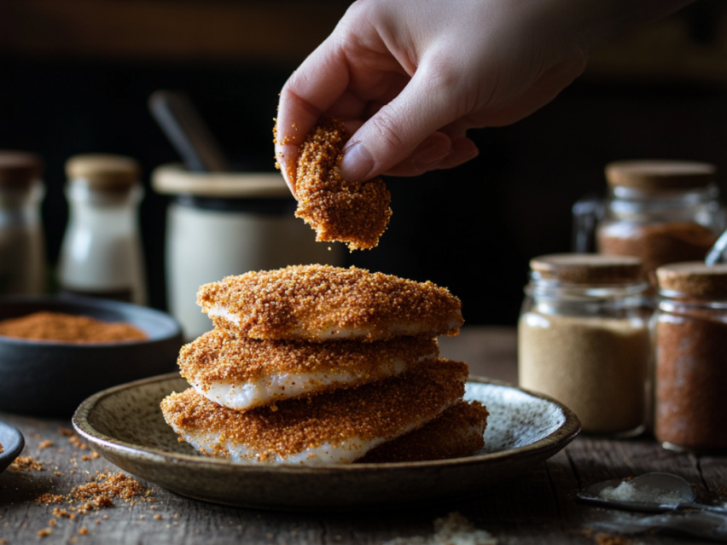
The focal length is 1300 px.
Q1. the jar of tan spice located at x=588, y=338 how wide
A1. 2.7 inches

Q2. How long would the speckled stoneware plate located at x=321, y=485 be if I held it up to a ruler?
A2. 7.9 inches, roughly.

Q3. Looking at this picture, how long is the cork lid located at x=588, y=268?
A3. 2.3 inches end to end.

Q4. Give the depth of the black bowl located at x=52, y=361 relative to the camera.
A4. I'd estimate 27.2 inches.

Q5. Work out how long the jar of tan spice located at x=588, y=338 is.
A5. Looks like 3.8 inches.

